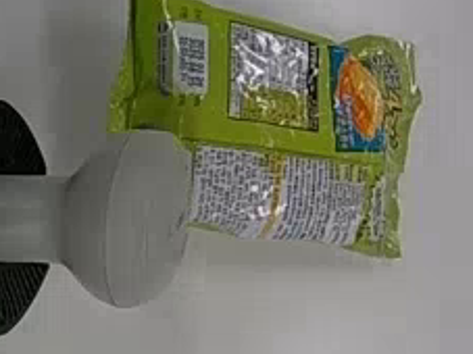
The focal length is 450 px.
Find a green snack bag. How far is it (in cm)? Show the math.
Position in the image: (286, 105)
Edge pixels: (245, 238), (279, 26)
Size in the image = √((279 - 245)² + (238 - 26)²) = 215 px
True size ≈ 13.3 cm
Distance from the camera = focal length · true size / size in the image = 450 · 13.3 / 215 = 27.8 cm
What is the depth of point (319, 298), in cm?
35.0
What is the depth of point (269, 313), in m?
0.335
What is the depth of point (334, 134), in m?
0.294
